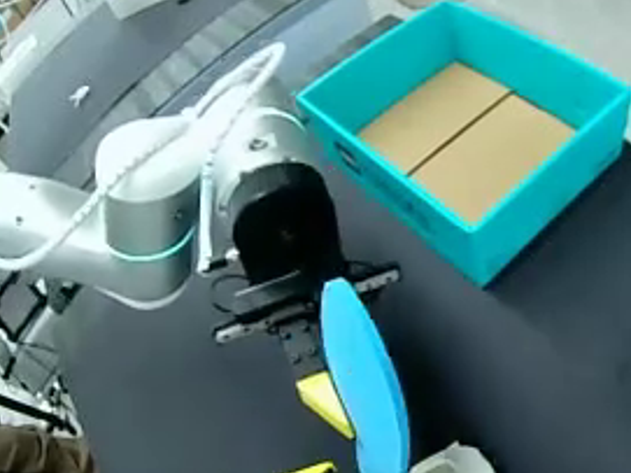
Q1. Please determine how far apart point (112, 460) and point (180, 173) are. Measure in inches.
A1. Approximately 22.4 inches.

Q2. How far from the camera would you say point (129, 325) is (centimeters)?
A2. It's roughly 83.9 centimeters from the lens.

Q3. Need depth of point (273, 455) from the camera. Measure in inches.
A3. Its depth is about 23.8 inches.

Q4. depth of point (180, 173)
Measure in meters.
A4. Close to 0.399 meters.

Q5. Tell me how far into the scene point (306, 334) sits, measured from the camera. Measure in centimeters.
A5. 31.3 centimeters from the camera.

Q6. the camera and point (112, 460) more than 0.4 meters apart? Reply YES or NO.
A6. YES

